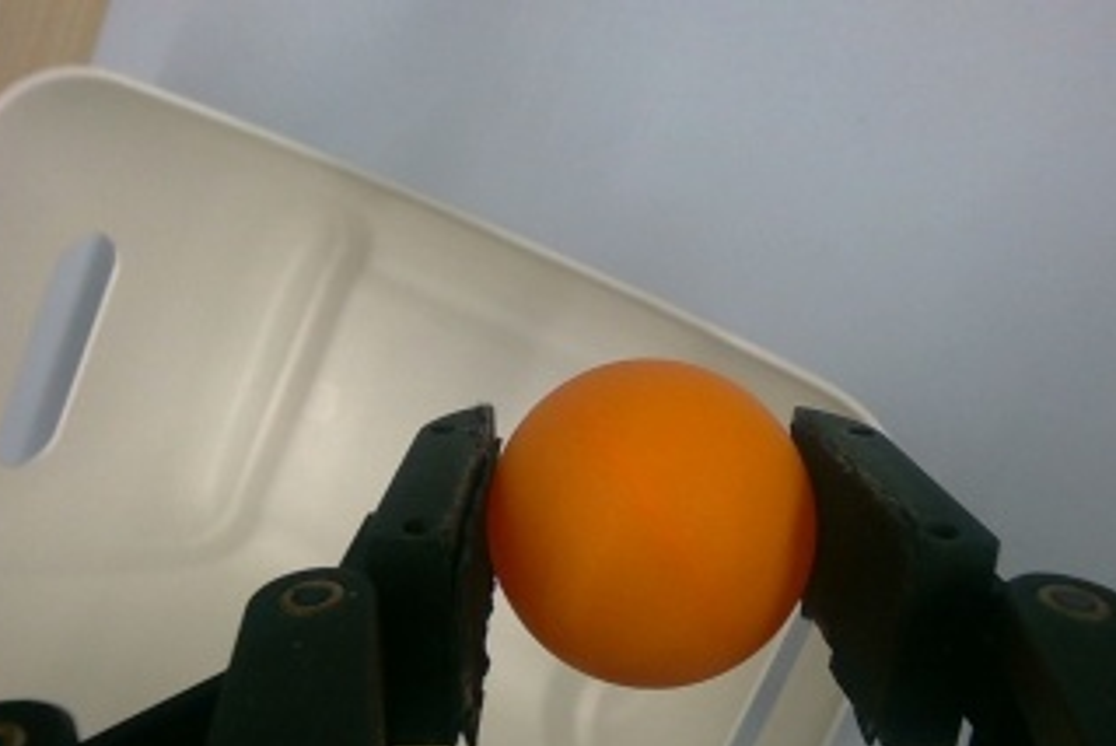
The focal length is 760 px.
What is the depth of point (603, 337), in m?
0.32
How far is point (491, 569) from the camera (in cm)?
9.5
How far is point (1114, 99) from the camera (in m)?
0.28
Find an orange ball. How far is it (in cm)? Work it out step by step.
Position in the image: (652, 499)
Edge pixels: (650, 362), (650, 684)
Apparent size = 684 - 362 = 322 px
Real size ~ 3.9 cm
Depth = focal length * real size / apparent size = 760 * 3.9 / 322 = 9.2 cm
